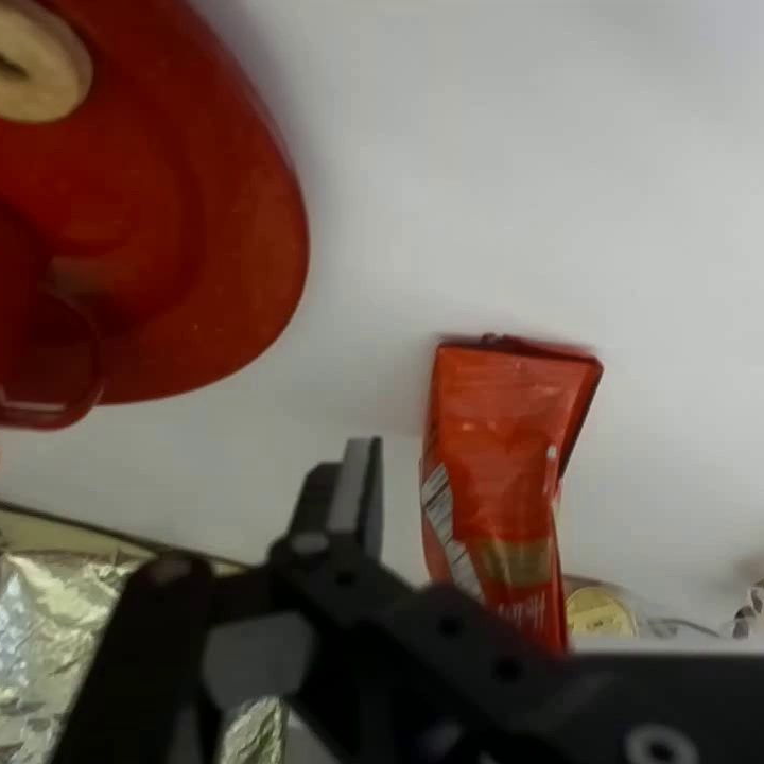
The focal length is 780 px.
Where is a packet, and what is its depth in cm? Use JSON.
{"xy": [513, 385], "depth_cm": 29.6}
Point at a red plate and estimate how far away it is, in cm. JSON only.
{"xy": [150, 181], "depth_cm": 24.0}
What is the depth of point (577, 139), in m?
0.225
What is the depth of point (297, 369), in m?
0.339
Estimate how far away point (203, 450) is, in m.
0.413
